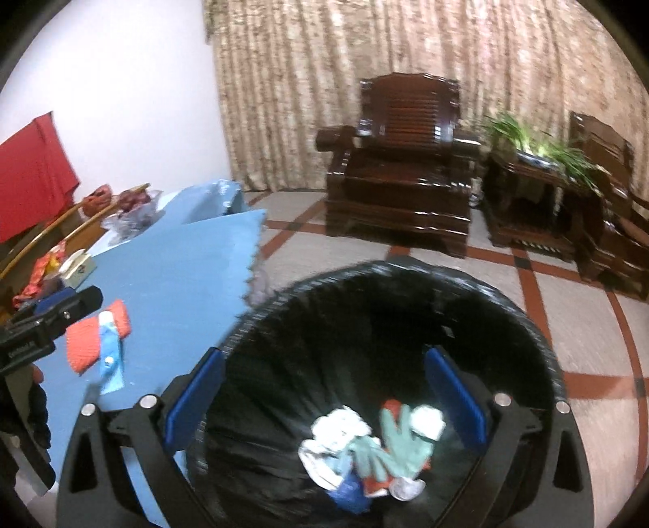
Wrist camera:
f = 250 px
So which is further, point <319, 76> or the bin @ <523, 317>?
Point <319, 76>.
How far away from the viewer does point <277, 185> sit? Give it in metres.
About 2.367 m.
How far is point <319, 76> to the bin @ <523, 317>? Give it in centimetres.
About 221.1 cm.
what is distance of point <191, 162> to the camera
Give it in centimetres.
About 194.3 cm.
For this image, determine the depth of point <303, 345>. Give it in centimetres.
About 28.8 cm.
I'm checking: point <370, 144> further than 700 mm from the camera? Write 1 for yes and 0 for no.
1
